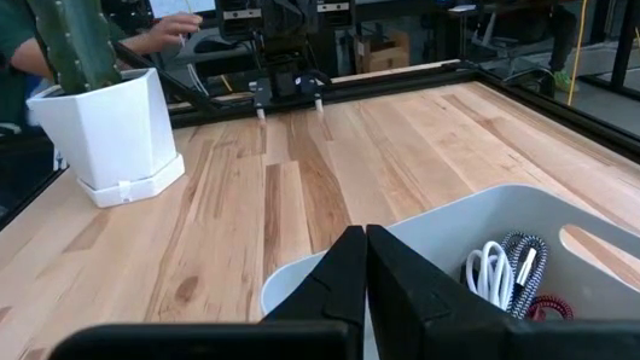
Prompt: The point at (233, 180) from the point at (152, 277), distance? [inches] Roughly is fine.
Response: Around 7in.

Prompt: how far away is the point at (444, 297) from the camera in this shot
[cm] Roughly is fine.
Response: Close to 6cm.

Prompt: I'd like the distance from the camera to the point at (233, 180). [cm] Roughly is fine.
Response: About 50cm.

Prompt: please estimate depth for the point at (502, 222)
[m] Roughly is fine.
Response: About 0.26m.

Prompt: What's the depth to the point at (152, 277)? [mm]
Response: 361mm or so.

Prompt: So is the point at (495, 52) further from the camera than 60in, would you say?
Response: Yes

